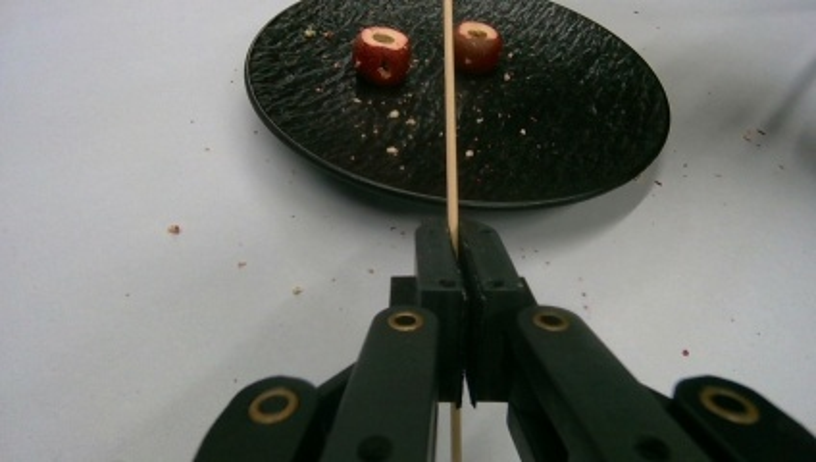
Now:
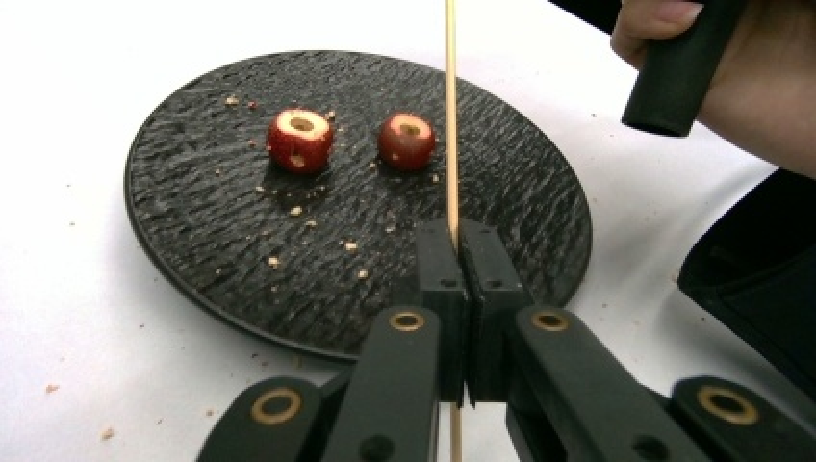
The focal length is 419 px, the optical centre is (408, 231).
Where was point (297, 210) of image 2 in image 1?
[395, 113]
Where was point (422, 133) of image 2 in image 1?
[489, 35]
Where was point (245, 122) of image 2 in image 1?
[325, 50]
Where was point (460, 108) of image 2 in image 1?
[513, 16]
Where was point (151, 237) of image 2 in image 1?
[289, 136]
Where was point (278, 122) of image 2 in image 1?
[363, 37]
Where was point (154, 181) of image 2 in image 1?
[273, 99]
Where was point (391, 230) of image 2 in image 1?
[481, 120]
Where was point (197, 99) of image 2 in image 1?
[281, 33]
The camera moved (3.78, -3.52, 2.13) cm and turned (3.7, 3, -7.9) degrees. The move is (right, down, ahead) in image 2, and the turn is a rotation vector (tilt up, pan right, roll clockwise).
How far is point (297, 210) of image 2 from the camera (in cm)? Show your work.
In image 1: (395, 113)
Lens distortion: small
Without the rotation = (395, 113) rotated by (-3.7, -3, 7.9) degrees = (388, 139)
Parallax in x = 388 - 297 = 91 px
Pixels from centre = 388 - 408 = -20 px
Depth = (focal length · move right - pixels from centre · move ahead) / parallax = (419 · 3.78 - (-20) · 2.13) / 91 = (1583.82 - (-42.6)) / 91 = 1626.42 / 91 = 17.9 cm
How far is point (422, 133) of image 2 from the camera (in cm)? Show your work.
In image 1: (489, 35)
Lens distortion: small
Without the rotation = (489, 35) rotated by (-3.7, -3, 7.9) degrees = (488, 80)
Parallax in x = 488 - 422 = 66 px
Pixels from centre = 488 - 408 = 80 px
Depth = (focal length · move right - pixels from centre · move ahead) / parallax = (419 · 3.78 - 80 · 2.13) / 66 = (1583.82 - 170.4) / 66 = 1413.42 / 66 = 21.4 cm
